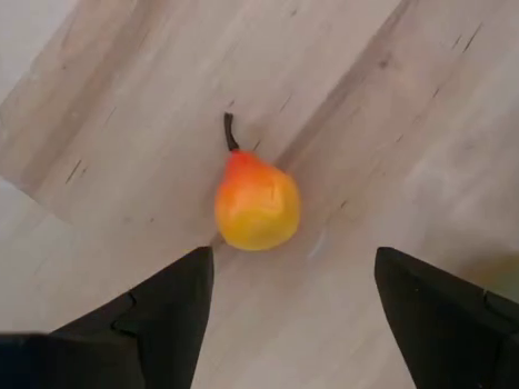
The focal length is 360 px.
How much do the fingers need to go left or right to get in line with the dark stem at (228,132)? Roughly is fine. Say it as you would aloud.
=> One inch left.
